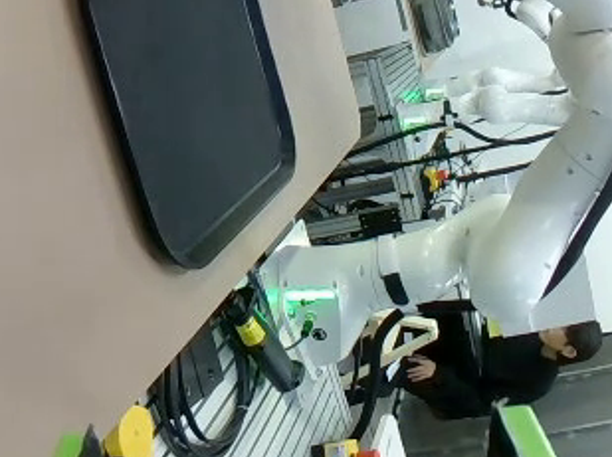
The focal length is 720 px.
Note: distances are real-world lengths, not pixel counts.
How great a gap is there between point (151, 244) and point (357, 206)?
1652 mm

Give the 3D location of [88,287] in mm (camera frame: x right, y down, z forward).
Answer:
(-130, 36, 417)

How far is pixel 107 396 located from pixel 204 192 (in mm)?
231

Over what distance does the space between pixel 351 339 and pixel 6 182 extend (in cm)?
74.3

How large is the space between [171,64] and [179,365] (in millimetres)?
347

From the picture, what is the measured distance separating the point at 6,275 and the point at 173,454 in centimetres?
44.4

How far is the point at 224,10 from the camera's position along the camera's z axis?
0.72 meters

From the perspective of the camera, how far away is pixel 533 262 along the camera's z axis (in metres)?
0.89

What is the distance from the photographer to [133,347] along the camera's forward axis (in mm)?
450

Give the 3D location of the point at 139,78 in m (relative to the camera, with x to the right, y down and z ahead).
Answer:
(-0.123, -0.110, 0.512)

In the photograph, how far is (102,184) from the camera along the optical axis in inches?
17.70

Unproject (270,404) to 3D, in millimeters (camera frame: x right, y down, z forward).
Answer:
(-50, 248, 991)

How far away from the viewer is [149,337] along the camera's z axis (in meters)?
0.47

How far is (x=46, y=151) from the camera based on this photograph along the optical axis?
39.7 centimetres

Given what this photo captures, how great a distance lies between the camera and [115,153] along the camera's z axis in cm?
47.2

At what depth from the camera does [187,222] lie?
1.823 feet

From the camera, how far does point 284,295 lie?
3.178 feet
